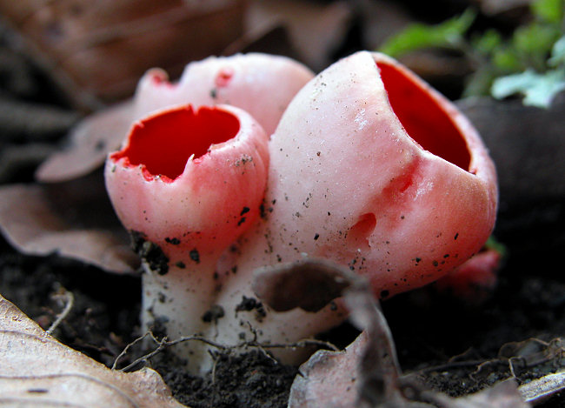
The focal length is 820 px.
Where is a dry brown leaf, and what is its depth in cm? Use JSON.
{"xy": [89, 144], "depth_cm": 14.5}
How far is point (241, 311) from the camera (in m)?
0.11
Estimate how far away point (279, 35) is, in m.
0.15
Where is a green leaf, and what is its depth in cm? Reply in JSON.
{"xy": [429, 35], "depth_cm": 14.4}
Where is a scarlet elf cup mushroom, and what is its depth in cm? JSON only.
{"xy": [322, 198], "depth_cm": 9.8}
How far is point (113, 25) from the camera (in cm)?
15.6
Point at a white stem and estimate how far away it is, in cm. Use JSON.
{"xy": [263, 315], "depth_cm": 10.6}
